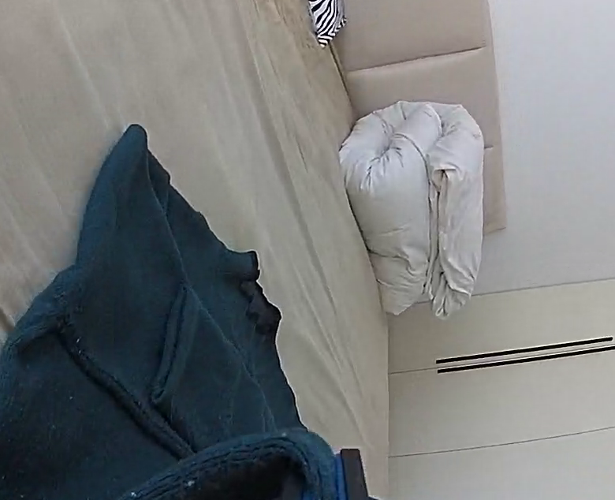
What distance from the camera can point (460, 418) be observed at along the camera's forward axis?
2.181 m

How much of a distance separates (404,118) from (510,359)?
142.7 cm

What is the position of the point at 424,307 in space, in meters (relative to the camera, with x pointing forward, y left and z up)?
(2.809, -0.696, -0.335)

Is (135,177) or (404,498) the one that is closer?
(135,177)

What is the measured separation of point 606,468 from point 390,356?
130.7cm

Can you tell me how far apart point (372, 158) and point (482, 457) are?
1463 mm

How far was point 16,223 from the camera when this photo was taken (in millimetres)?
203

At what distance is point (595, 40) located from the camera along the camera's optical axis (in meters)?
1.723

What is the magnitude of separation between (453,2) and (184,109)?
5.218 feet

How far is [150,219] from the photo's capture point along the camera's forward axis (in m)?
0.314

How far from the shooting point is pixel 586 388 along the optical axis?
2.095 metres

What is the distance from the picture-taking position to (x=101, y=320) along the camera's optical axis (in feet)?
0.809

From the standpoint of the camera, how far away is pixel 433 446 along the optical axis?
2103 mm

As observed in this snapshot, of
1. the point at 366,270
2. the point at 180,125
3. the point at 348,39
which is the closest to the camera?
the point at 180,125

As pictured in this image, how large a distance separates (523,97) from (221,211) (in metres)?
1.928

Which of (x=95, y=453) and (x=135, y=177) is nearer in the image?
(x=95, y=453)

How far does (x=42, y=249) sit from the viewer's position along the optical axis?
22.0 cm

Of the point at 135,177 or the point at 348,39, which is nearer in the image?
the point at 135,177

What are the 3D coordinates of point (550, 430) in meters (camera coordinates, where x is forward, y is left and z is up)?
(1.982, -1.168, -0.824)

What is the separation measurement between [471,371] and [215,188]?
2242 millimetres

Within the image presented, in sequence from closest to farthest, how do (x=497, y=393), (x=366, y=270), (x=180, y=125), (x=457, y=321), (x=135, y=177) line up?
(x=135, y=177), (x=180, y=125), (x=366, y=270), (x=497, y=393), (x=457, y=321)

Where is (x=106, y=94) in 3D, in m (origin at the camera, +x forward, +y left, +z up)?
(0.295, 0.133, 0.109)

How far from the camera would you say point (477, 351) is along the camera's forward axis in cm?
246.9
